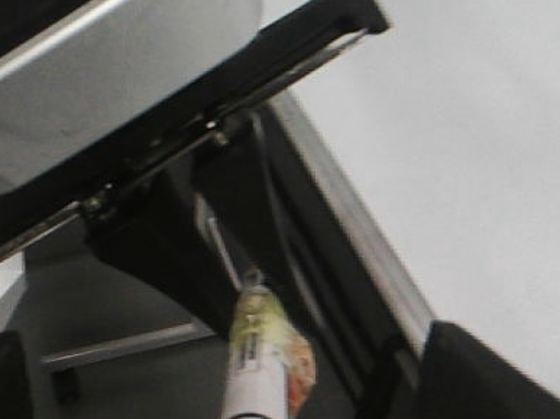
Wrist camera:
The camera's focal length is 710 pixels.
The distance between the lens and the surface at 39,179 is 19.6 cm.
Along the camera's viewing axis, the surface at 478,152 is 41.6 cm out.
Of the surface at 80,275 and the surface at 19,214, the one with the larger depth is the surface at 80,275.
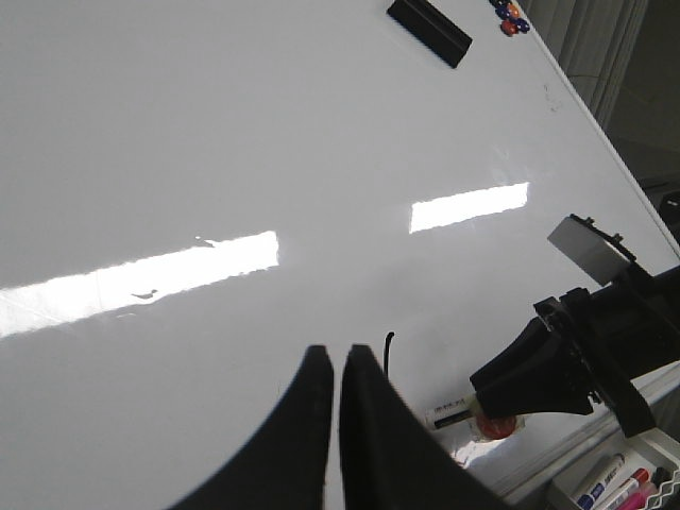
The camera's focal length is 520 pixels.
The distance between the lens and the surface at 214,122 is 45.9 cm.
Along the camera's viewing axis, the surface at 146,482 is 30.2 cm out.
Of the surface at 415,381 and the surface at 286,125, the one with the larger depth is the surface at 286,125.
